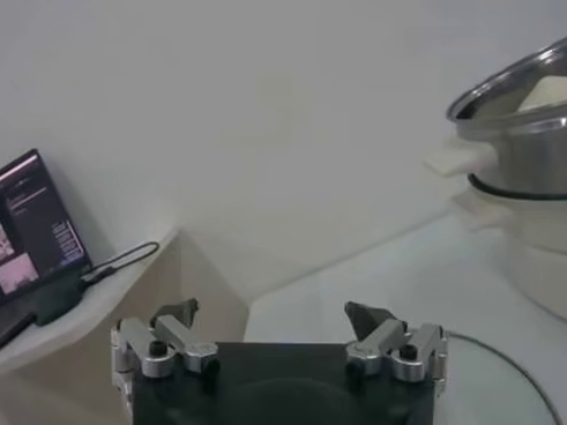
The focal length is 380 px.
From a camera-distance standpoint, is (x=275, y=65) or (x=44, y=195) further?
(x=44, y=195)

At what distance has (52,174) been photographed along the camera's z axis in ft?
2.42

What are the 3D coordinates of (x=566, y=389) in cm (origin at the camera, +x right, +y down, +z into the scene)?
(23.6, 14.8, 33.0)

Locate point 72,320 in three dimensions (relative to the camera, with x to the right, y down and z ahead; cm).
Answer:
(-25.9, 13.2, 44.6)

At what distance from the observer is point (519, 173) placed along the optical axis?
0.33m

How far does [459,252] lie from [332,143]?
271mm

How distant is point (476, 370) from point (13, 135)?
866mm

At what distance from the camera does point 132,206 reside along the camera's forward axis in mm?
743

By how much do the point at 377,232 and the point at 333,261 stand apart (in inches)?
3.89

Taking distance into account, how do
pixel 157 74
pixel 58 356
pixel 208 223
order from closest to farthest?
1. pixel 157 74
2. pixel 208 223
3. pixel 58 356

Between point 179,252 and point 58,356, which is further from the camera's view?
point 58,356

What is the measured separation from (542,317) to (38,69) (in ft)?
2.85

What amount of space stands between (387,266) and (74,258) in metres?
0.59

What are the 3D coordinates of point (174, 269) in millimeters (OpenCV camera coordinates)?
(-225, 118, 771)

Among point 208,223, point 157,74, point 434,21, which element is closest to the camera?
point 434,21

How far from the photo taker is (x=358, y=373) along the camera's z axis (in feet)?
0.49

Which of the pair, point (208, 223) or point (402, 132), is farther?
point (208, 223)

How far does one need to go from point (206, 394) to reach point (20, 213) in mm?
771

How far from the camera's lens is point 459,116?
1.376 ft

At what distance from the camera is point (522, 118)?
299mm

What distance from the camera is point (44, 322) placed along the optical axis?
478 mm

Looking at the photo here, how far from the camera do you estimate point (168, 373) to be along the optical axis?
0.474 ft

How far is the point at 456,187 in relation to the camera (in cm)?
68.4
